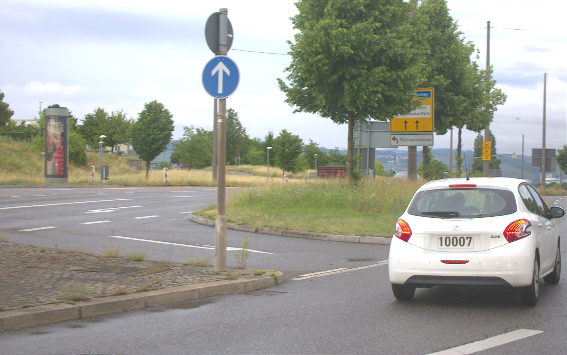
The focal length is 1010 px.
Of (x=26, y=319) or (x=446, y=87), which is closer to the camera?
(x=26, y=319)

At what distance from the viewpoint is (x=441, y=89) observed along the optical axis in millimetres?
40869

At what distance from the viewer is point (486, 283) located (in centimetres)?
1072

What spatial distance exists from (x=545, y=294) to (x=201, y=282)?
4374mm

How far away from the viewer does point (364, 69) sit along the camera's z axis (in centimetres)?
3410

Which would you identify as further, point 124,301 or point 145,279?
point 145,279

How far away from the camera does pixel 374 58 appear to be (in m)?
33.8

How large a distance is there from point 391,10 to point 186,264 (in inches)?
834

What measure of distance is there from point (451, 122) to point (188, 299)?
38.0 m

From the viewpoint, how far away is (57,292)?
11.6 m

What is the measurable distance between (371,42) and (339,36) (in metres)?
1.12

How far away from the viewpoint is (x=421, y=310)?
36.7ft

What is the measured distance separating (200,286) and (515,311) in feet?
12.6

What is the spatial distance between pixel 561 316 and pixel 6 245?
10.1 m

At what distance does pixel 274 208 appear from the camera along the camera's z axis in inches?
1161

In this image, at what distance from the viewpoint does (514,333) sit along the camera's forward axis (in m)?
9.88

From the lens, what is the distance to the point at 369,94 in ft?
111

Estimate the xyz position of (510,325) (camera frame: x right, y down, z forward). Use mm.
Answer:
(2356, 1547, 10436)

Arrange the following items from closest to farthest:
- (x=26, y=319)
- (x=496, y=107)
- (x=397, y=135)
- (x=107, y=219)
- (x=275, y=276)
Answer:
1. (x=26, y=319)
2. (x=275, y=276)
3. (x=107, y=219)
4. (x=397, y=135)
5. (x=496, y=107)

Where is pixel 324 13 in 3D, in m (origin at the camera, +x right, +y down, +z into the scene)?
(1.48, -5.54, 35.31)

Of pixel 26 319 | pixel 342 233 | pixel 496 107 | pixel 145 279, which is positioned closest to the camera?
pixel 26 319

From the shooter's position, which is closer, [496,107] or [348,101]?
[348,101]

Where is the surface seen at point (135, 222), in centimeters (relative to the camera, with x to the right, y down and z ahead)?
(-381, 126, 2646)
